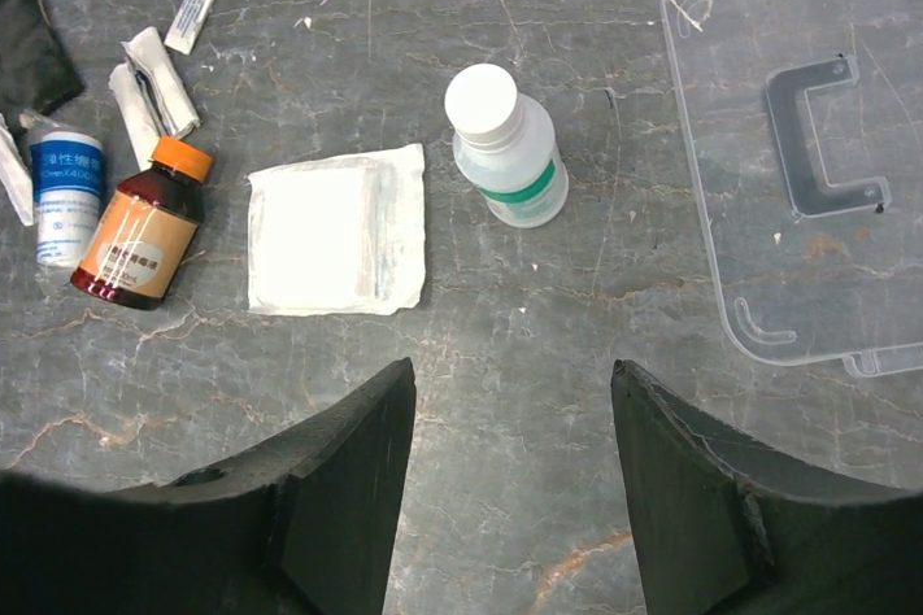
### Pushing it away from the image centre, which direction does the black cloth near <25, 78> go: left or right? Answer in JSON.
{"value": "left"}

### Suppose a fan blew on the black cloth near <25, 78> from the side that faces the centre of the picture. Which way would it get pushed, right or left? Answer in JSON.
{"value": "left"}

